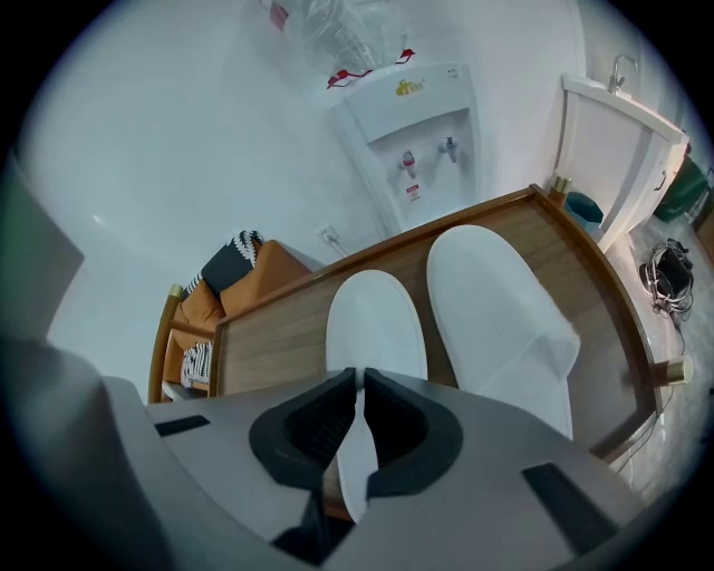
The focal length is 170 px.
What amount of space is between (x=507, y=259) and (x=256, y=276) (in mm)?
769

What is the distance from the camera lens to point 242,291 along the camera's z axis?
770mm

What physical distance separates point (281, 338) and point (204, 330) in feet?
0.841

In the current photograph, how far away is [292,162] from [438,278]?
2.104 ft

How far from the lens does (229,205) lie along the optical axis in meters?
0.579

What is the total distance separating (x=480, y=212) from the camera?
0.162 meters

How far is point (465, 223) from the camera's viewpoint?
0.170m

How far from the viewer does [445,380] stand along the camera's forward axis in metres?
0.129

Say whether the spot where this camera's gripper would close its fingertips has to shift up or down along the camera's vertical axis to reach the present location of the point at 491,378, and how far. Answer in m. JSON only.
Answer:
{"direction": "down", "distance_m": 0.022}

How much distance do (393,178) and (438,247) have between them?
0.953ft

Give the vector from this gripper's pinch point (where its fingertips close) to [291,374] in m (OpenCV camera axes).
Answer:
(-0.082, 0.060, 0.091)

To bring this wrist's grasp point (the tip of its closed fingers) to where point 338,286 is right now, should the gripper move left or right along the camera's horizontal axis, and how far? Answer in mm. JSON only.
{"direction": "left", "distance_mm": 21}

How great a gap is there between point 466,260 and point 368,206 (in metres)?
0.635

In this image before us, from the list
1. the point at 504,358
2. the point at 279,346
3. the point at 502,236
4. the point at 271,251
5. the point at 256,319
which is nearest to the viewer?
the point at 504,358

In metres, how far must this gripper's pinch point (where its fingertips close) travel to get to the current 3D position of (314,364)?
0.103

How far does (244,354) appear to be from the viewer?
10.04 inches

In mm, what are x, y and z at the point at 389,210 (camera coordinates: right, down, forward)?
(78, -201, 408)

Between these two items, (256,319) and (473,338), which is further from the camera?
(256,319)

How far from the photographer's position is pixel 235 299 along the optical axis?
31.00 inches

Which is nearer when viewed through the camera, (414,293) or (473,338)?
(473,338)

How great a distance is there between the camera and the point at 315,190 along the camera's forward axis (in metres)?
0.603

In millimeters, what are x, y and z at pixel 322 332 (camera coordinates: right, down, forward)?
(-46, 56, 201)

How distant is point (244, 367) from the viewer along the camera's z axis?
242 millimetres

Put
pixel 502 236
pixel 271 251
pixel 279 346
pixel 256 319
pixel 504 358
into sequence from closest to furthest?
pixel 504 358
pixel 502 236
pixel 279 346
pixel 256 319
pixel 271 251

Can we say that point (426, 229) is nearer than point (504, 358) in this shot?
No

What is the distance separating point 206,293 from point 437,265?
1.216 meters

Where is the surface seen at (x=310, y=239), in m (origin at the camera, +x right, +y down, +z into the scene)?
(-0.245, -0.243, 0.802)
